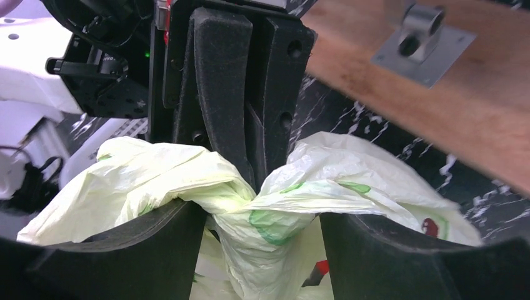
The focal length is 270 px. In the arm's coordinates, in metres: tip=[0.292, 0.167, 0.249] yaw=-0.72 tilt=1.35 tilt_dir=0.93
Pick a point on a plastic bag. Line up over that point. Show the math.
Plastic bag: at (341, 176)
Going straight down, the gripper lands at: (262, 187)
Error right in the image ≈ 0.044 m
Error up in the image ≈ -0.005 m, after correcting for the viewing angle (in raw pixels, the point is above the landing spot)
Image right, in the arm's axes = (cos(yaw), sin(yaw)) = (cos(-0.72), sin(-0.72)) = (0.752, -0.659)
Image up, in the arm's axes = (-sin(yaw), cos(yaw)) = (0.659, 0.752)
Move = error right × image right + error up × image up = 0.044 × (0.752, -0.659) + (-0.005) × (0.659, 0.752) = (0.030, -0.033) m
New position = tip + move = (0.292, 0.167) + (0.030, -0.033) = (0.322, 0.134) m
Distance to move = √(0.030² + (-0.033)²) = 0.045 m
Already lined up (within 0.02 m)? 0.045 ≥ 0.02, so no
